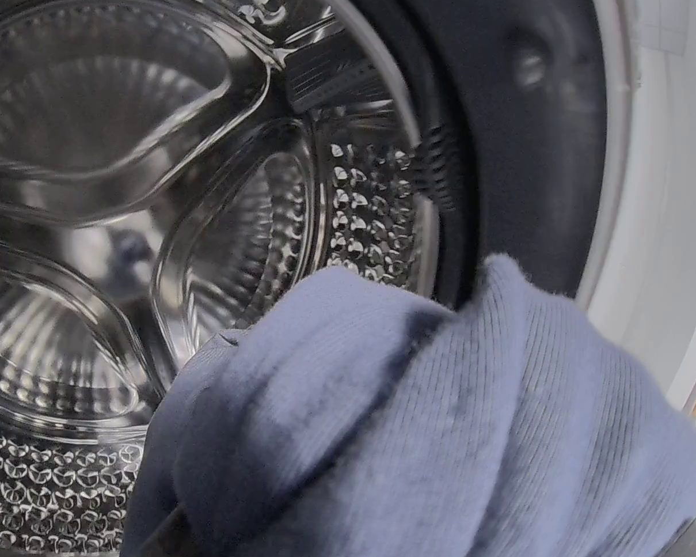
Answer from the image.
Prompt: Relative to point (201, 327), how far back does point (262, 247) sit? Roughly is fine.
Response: 6 centimetres.

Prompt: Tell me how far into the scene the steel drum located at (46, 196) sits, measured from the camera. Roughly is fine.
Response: 16 centimetres.

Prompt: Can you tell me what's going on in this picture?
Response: A bluish-lavender ribbed cloth is bunched up at the opening of a washing machine with a shiny, perforated metal drum.

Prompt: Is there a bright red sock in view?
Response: No, there isn't.

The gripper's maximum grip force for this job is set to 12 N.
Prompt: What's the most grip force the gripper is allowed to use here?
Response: The maximum grip force is 12 N.

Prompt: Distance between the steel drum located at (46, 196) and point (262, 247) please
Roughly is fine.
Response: 25 centimetres.

